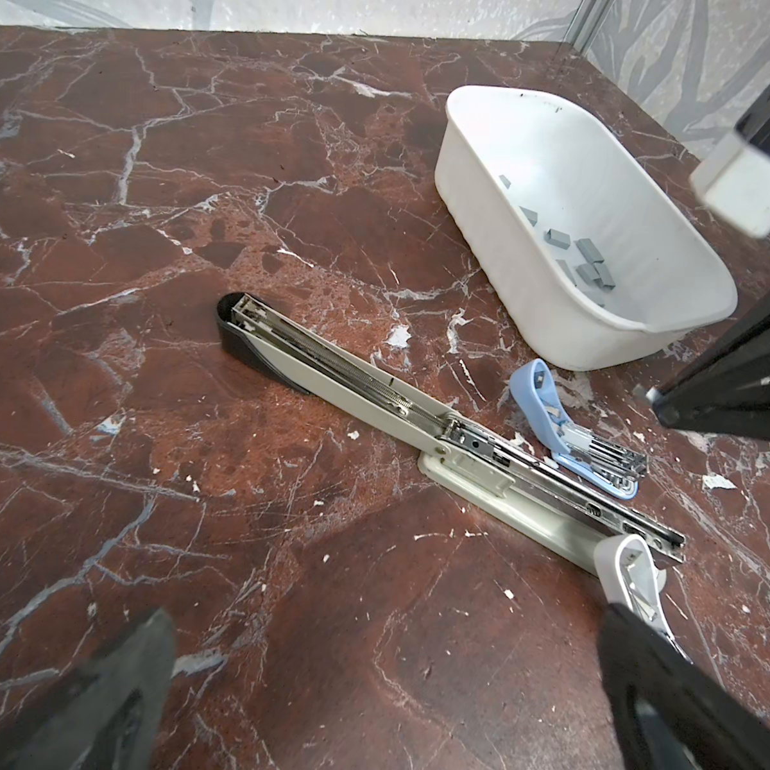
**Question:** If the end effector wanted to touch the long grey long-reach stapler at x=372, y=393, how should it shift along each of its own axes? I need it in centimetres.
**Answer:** Move 0.4 cm to the left, 2.5 cm down and 15.1 cm forward.

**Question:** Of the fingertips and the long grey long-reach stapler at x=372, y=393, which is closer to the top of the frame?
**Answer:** The long grey long-reach stapler at x=372, y=393 is nearer the top of the frame than the fingertips.

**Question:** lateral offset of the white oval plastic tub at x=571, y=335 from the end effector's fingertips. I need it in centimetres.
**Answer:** About 12.4 cm to the right.

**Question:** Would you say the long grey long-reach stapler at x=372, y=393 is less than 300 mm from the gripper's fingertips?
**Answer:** yes

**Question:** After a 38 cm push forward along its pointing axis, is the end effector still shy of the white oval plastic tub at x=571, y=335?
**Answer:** no

